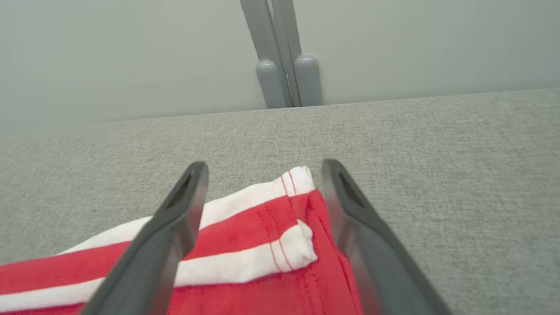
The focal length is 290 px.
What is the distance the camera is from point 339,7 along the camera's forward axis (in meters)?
0.401

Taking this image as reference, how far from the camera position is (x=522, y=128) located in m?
0.197

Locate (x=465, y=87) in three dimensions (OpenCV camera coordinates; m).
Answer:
(0.282, -0.108, 0.463)

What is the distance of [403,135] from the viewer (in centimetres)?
21.0

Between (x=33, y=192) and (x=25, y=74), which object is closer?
(x=33, y=192)

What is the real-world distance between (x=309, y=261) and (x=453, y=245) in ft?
0.235

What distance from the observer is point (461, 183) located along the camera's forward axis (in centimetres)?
17.6

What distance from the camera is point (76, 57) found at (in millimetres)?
540

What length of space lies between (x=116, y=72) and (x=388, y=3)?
50.5 centimetres

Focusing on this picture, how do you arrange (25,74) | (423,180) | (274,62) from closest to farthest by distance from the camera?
1. (423,180)
2. (274,62)
3. (25,74)

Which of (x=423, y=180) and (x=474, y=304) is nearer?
(x=474, y=304)

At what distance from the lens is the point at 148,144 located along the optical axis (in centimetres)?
24.8

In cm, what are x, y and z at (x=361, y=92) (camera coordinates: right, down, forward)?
(13.7, -11.1, 50.7)

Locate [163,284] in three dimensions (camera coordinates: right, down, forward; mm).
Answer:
(-28, 31, 68)

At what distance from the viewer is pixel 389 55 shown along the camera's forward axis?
44.4 cm

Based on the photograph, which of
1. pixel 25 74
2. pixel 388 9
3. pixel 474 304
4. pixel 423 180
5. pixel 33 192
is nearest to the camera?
pixel 474 304

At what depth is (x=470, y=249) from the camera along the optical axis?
0.150 m

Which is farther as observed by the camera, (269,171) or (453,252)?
(269,171)

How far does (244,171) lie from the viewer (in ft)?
0.687

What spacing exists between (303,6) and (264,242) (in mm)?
359

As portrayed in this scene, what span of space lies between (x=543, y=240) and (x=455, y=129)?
0.273 feet

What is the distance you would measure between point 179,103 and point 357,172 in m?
0.496

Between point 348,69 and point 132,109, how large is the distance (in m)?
0.476
